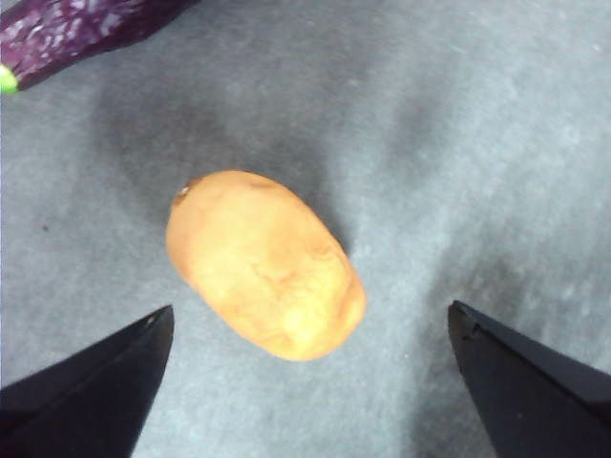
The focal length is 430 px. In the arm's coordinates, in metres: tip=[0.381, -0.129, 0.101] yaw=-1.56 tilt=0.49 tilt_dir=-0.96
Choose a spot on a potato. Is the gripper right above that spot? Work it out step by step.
Potato: at (263, 264)
Spot straight below the gripper: (279, 295)
Error right in the picture ≈ -0.006 m
Error up in the picture ≈ 0.011 m
Picture right, in the arm's axes = (cos(yaw), sin(yaw)) = (cos(-1.56), sin(-1.56)) = (0.011, -1.000)
Picture up, in the arm's axes = (-sin(yaw), cos(yaw)) = (1.000, 0.011)
Move = error right * picture right + error up * picture up = -0.006 * (0.011, -1.000) + 0.011 * (1.000, 0.011) = (0.011, 0.006) m
New position = tip + move = (0.381, -0.129) + (0.011, 0.006) = (0.392, -0.123) m
Length of the move = sqrt(0.011^2 + 0.006^2) = 0.013 m
Lined up (within 0.02 m)? 0.013 < 0.02, so yes
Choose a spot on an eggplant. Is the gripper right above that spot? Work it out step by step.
Eggplant: at (75, 33)
Spot straight below the gripper: (279, 295)
Error right in the picture ≈ -0.064 m
Error up in the picture ≈ 0.094 m
Picture right, in the arm's axes = (cos(yaw), sin(yaw)) = (cos(-1.56), sin(-1.56)) = (0.011, -1.000)
Picture up, in the arm's axes = (-sin(yaw), cos(yaw)) = (1.000, 0.011)
Move = error right * picture right + error up * picture up = -0.064 * (0.011, -1.000) + 0.094 * (1.000, 0.011) = (0.093, 0.065) m
New position = tip + move = (0.381, -0.129) + (0.093, 0.065) = (0.474, -0.064) m
Length of the move = sqrt(0.093^2 + 0.065^2) = 0.113 m
Lined up (within 0.02 m)? 0.113 >= 0.02, so no
